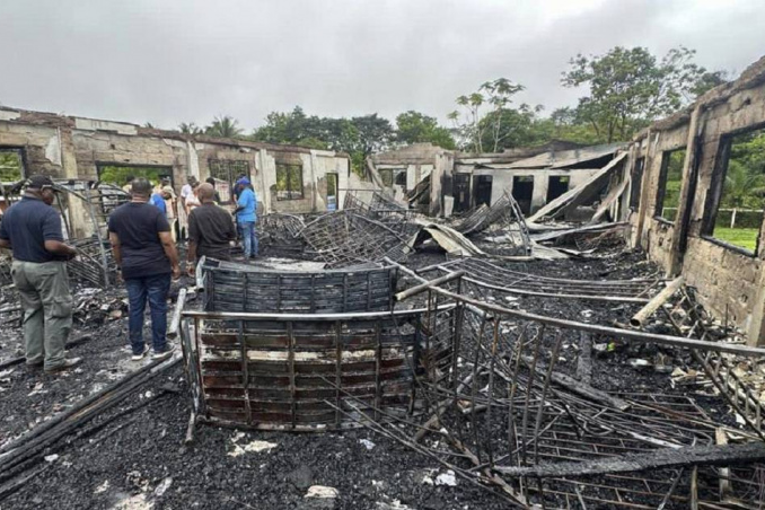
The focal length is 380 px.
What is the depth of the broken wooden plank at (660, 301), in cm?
196.0
